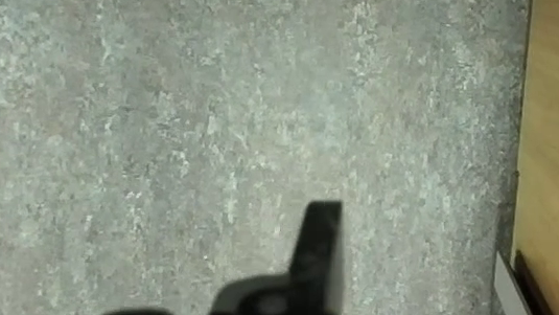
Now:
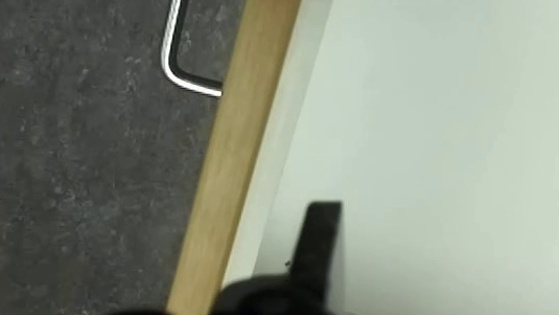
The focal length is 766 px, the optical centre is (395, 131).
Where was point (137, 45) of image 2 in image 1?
[135, 178]
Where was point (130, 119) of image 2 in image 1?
[145, 259]
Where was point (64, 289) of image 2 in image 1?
out of view
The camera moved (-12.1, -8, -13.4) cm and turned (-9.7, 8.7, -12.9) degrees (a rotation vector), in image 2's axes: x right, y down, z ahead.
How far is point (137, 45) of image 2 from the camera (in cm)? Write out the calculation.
Match in image 1: (135, 178)
Lens distortion: small
With the camera's turn undone = (135, 178) rotated by (9.7, -8.7, 12.9) degrees = (5, -30)
Disparity in x = 5 - 137 = -132 px
Pixels from centre = 5 - 395 = -390 px
Depth = (focal length * move right - pixels from centre * move ahead) / disparity = (766 * (-12.1) - (-390) * (-13.4)) / (-132) = (-9268.6 - 5226) / (-132) = -14494.6 / (-132) = 109.8 cm
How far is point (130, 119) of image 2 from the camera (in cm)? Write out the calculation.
Match in image 1: (145, 259)
Lens distortion: small
With the camera's turn undone = (145, 259) rotated by (9.7, -8.7, 12.9) degrees = (3, 57)
Disparity in x = 3 - 130 = -127 px
Pixels from centre = 3 - 395 = -392 px
Depth = (focal length * move right - pixels from centre * move ahead) / disparity = (766 * (-12.1) - (-392) * (-13.4)) / (-127) = (-9268.6 - 5252.8) / (-127) = -14521.4 / (-127) = 114.3 cm
